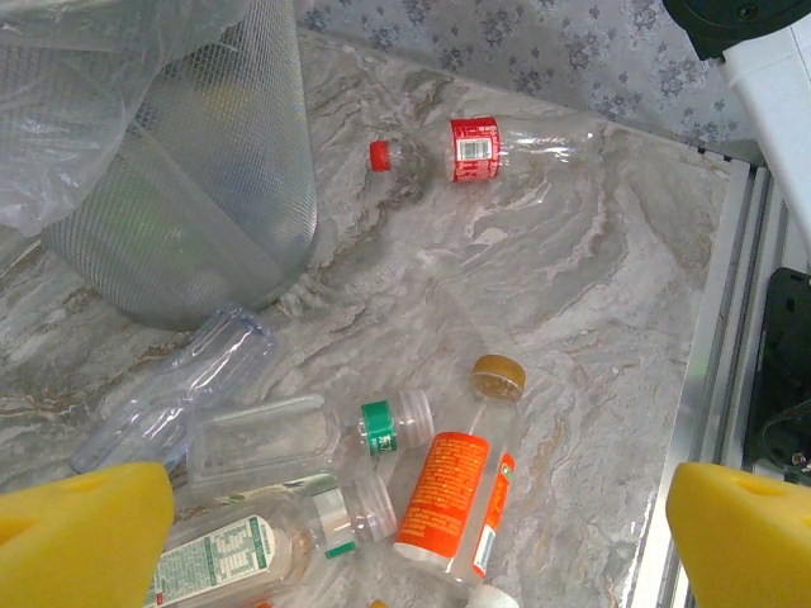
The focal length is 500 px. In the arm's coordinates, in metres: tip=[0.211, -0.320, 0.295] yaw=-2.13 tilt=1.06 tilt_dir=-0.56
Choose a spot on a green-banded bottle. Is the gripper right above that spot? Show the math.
Green-banded bottle: pixel (306, 437)
Spot straight below the gripper: (420, 605)
Error right in the picture ≈ -0.074 m
Error up in the picture ≈ 0.093 m
Picture right, in the arm's axes = (cos(yaw), sin(yaw)) = (cos(-2.13), sin(-2.13)) = (-0.531, -0.848)
Picture up, in the arm's axes = (-sin(yaw), cos(yaw)) = (0.848, -0.531)
Move = error right × picture right + error up × picture up = -0.074 × (-0.531, -0.848) + 0.093 × (0.848, -0.531) = (0.118, 0.013) m
Target = tip + move = (0.211, -0.320) + (0.118, 0.013) = (0.329, -0.307) m
Distance to move = √(0.118² + 0.013²) = 0.119 m
Lined up (within 0.02 m)? 0.119 ≥ 0.02, so no
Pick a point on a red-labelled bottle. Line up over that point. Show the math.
Red-labelled bottle: pixel (488, 141)
Spot straight below the gripper: (420, 605)
Error right in the picture ≈ 0.070 m
Error up in the picture ≈ 0.382 m
Picture right, in the arm's axes = (cos(yaw), sin(yaw)) = (cos(-2.13), sin(-2.13)) = (-0.531, -0.848)
Picture up, in the arm's axes = (-sin(yaw), cos(yaw)) = (0.848, -0.531)
Move = error right × picture right + error up × picture up = 0.070 × (-0.531, -0.848) + 0.382 × (0.848, -0.531) = (0.287, -0.262) m
Target = tip + move = (0.211, -0.320) + (0.287, -0.262) = (0.498, -0.582) m
Distance to move = √(0.287² + (-0.262)²) = 0.389 m
Lined up before moving (within 0.02 m)? 0.389 ≥ 0.02, so no
